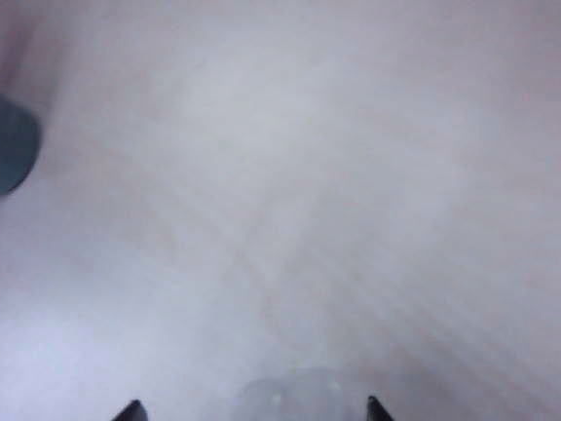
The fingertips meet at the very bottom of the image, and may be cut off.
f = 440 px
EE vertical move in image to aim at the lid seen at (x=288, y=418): Down.
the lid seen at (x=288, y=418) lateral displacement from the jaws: 0.004 meters right.
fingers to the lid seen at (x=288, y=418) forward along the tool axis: 0.025 meters.
